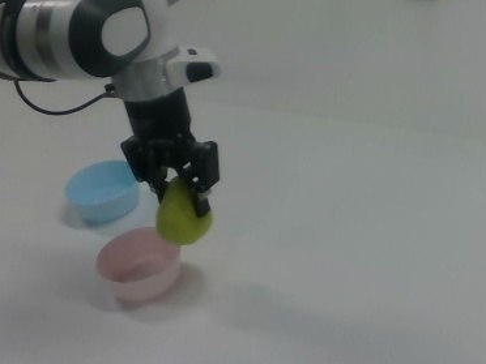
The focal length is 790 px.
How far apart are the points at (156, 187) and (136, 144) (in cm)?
6.4
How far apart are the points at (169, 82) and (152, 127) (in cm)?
6.1
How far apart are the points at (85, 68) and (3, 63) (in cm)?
10.5
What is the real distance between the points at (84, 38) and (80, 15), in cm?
2.4
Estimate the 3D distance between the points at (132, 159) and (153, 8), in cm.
22.6
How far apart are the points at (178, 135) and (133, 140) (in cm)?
8.6
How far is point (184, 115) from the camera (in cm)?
98.1
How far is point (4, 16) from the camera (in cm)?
85.1
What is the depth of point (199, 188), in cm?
100.9
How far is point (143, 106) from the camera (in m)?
0.95
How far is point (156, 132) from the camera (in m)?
0.96
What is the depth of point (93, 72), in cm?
83.8
